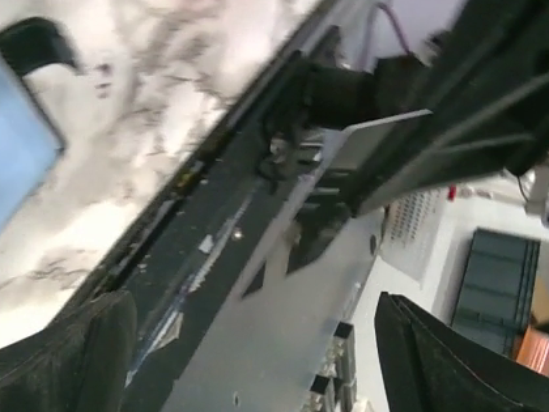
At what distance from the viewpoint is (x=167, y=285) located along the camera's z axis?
385mm

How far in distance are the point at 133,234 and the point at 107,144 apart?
6.6 cm

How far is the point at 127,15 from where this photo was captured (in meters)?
0.297

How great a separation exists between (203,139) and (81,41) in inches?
5.40

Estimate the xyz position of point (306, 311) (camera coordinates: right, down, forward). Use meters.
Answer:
(0.045, 0.148, 0.709)

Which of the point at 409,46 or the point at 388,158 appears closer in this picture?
the point at 388,158

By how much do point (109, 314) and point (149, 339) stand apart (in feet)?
0.872

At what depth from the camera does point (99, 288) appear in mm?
314

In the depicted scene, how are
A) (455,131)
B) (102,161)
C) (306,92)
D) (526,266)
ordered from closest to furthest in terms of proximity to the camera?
(455,131) < (102,161) < (306,92) < (526,266)

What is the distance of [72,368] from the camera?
10.0 cm

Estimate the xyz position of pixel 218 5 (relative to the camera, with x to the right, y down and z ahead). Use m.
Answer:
(-0.040, -0.145, 0.381)

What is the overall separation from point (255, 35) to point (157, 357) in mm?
274

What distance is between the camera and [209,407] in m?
0.485

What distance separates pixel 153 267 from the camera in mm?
366

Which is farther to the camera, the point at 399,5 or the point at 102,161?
the point at 399,5

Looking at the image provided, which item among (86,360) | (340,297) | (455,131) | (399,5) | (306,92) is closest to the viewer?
(86,360)

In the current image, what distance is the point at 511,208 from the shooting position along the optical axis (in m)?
2.959

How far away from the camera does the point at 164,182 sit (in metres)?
0.358

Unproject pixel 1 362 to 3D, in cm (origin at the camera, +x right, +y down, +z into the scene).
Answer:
(-4.9, 2.8, 9.0)

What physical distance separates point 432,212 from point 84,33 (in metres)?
0.865

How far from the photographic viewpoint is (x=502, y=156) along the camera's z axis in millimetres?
219

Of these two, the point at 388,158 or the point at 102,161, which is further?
the point at 102,161
